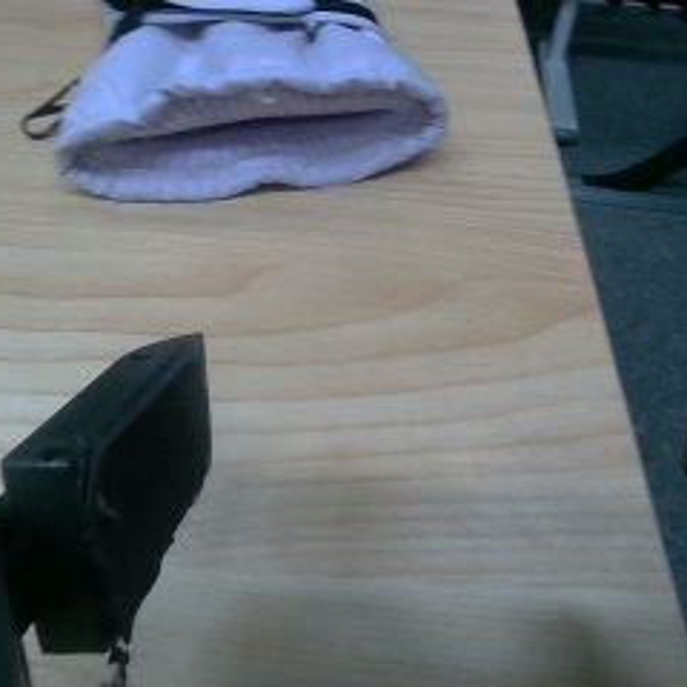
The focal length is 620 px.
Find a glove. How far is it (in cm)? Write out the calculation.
Pixel: (244, 93)
Opposite edges: (72, 100), (442, 100)
Apparent span = 442 - 72 = 370 px
Physical span ~ 11.0 cm
Depth = focal length * physical span / apparent span = 620 * 11.0 / 370 = 18.4 cm
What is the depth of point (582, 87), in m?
1.631
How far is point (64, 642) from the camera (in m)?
0.068
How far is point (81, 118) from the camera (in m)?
0.176
